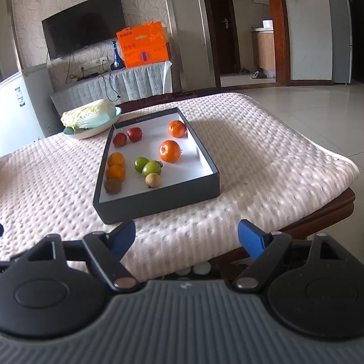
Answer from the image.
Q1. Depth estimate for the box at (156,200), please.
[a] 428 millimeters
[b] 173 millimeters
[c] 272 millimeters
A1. [c] 272 millimeters

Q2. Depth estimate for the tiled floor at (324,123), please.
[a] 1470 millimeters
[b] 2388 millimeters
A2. [a] 1470 millimeters

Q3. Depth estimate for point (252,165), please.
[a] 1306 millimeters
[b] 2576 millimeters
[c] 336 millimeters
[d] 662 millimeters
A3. [c] 336 millimeters

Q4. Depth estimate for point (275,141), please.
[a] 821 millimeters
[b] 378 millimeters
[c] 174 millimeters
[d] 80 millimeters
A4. [b] 378 millimeters

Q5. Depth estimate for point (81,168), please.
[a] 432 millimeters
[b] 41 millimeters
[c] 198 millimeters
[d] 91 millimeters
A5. [a] 432 millimeters

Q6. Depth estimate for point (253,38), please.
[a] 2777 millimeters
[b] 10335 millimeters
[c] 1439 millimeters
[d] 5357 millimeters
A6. [a] 2777 millimeters

